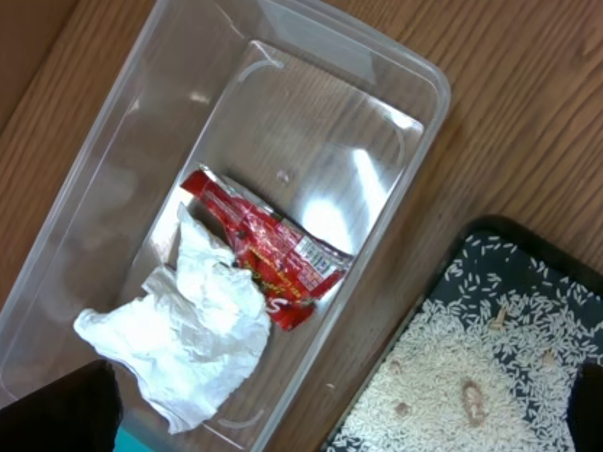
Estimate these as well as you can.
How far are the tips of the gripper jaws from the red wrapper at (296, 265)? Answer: I'd put it at 9.8 in.
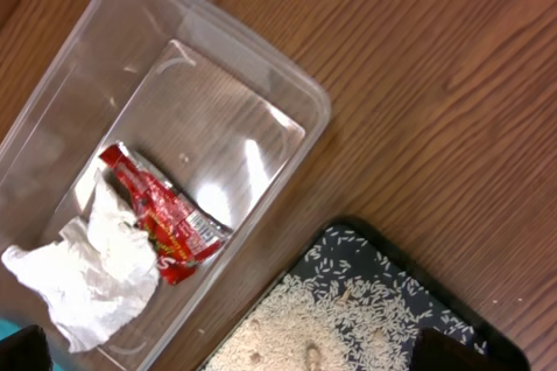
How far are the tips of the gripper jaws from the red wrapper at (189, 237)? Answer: I'd put it at 9.7 in.
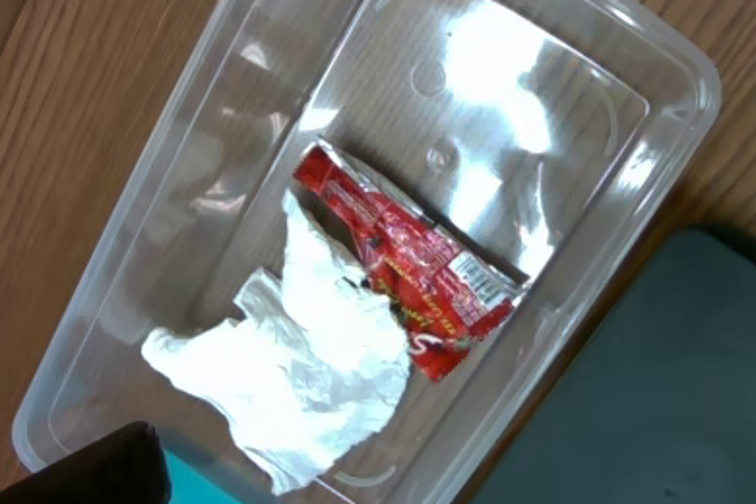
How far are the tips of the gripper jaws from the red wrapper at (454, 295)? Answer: I'd put it at 9.0 in.
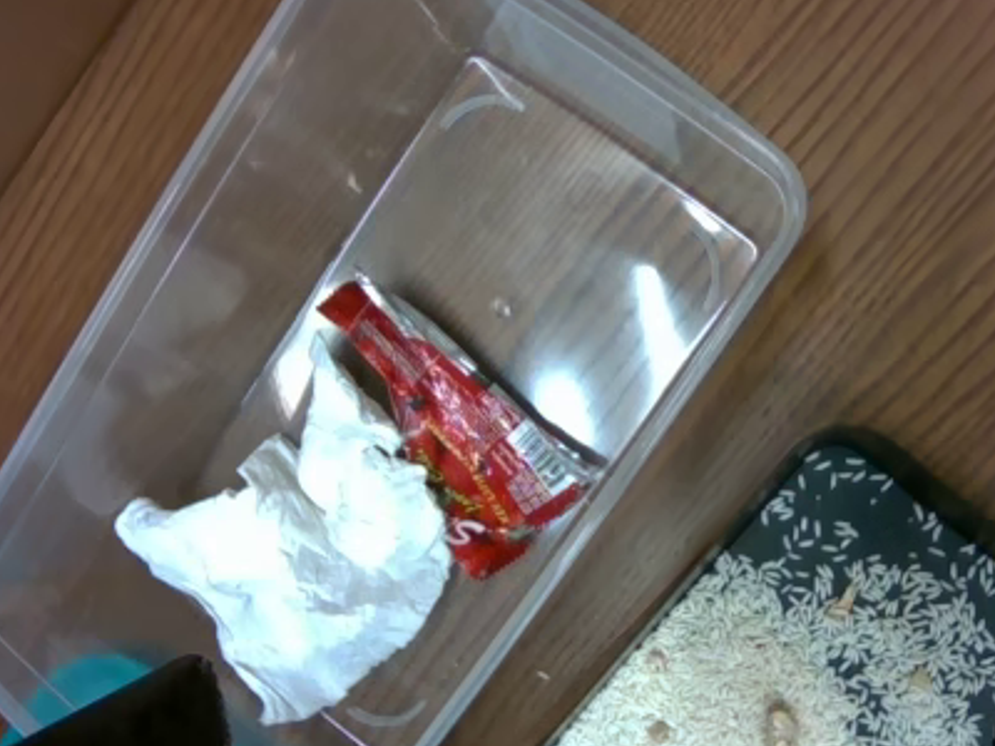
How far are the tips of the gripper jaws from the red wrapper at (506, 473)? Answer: I'd put it at 9.6 in.
